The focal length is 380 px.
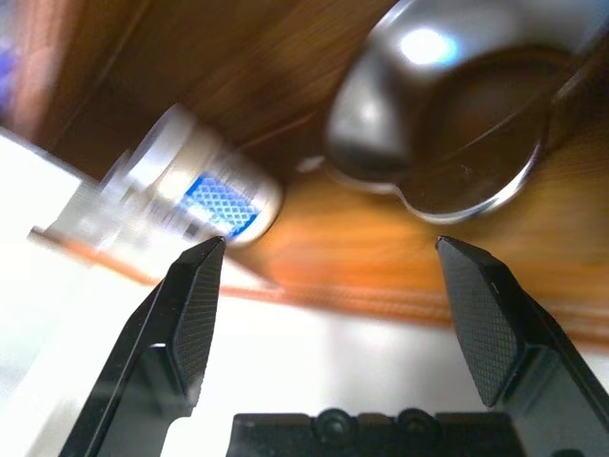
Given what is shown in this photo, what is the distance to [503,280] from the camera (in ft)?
0.275

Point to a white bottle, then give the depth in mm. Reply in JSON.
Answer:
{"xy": [205, 195], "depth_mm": 280}

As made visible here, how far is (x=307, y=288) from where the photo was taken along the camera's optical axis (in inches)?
8.80

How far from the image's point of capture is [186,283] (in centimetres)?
8.2

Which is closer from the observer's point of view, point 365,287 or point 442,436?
point 442,436

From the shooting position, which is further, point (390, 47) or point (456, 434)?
point (390, 47)

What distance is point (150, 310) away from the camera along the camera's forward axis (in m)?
0.076

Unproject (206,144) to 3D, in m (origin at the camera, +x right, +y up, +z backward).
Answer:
(-0.068, 0.060, -0.273)

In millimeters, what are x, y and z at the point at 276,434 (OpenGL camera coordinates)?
(-4, -34, -61)

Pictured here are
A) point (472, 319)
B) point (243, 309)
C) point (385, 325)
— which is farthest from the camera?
point (243, 309)

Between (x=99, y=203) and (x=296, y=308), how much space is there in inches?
4.81

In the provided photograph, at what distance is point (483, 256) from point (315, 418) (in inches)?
2.28

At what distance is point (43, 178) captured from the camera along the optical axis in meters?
0.178

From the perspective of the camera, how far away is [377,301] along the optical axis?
181 millimetres

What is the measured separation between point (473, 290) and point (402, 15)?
151 mm

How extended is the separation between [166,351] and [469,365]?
7.1 centimetres

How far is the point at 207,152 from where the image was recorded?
274 millimetres

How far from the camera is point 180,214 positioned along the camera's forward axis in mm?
287
